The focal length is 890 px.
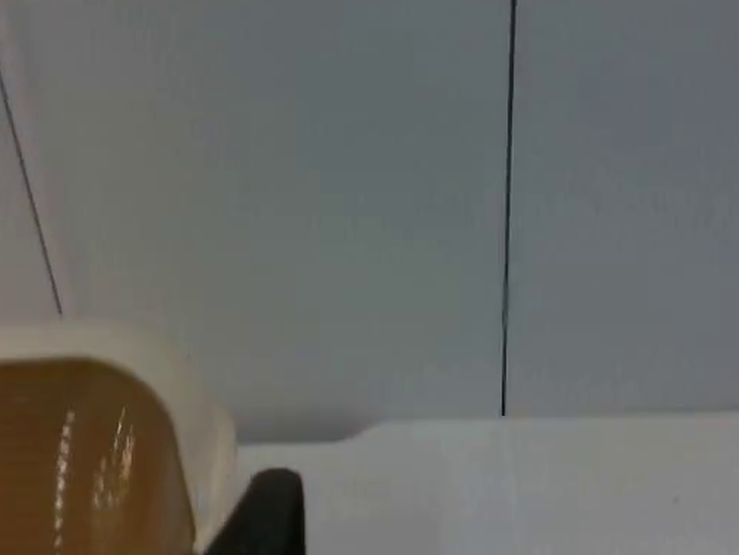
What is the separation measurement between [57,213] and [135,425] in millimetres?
230

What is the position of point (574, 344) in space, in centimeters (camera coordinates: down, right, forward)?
(5.2, 15.8, 69.7)

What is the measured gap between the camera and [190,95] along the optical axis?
0.598 meters

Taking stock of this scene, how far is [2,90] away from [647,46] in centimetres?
42.3

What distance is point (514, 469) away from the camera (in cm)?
67.4

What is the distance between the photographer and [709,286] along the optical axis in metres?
0.668

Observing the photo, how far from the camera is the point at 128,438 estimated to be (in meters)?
0.475

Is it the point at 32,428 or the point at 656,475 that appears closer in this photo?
the point at 32,428

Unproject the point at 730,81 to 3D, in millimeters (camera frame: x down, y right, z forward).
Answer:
(-126, 232, 587)

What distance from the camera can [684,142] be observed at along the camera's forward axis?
60.9 centimetres

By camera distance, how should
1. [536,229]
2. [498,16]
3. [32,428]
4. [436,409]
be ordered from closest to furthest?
[32,428] → [498,16] → [536,229] → [436,409]

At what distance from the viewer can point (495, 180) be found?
2.052 ft

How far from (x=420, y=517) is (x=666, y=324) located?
0.238 meters

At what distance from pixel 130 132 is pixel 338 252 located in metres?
0.170

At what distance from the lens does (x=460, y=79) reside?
0.589 meters

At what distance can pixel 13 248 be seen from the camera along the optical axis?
0.661 metres

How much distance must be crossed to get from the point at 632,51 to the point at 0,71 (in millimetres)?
412

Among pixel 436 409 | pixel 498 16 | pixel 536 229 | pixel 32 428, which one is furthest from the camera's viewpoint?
pixel 436 409

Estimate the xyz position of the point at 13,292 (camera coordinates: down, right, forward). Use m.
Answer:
(0.011, -0.273, 0.681)

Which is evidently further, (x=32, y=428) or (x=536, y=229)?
(x=536, y=229)

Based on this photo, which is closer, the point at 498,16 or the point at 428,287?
the point at 498,16

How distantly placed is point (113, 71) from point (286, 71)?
11.4cm

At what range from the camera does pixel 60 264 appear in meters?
0.667
